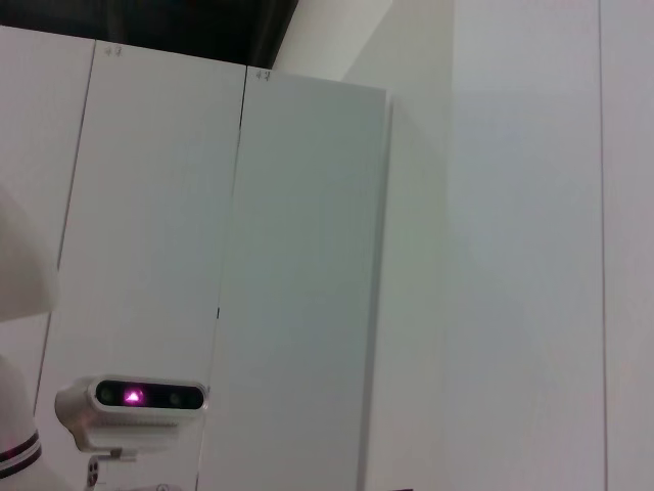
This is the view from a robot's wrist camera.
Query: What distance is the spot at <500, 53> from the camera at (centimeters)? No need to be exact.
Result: 99 centimeters
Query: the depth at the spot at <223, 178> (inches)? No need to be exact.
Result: 59 inches
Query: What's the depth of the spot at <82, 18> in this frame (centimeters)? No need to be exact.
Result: 387 centimeters
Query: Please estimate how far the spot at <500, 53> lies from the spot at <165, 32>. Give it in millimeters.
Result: 3348 millimeters
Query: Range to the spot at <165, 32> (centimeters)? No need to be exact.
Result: 389 centimeters
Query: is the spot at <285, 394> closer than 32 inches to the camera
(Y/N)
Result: N
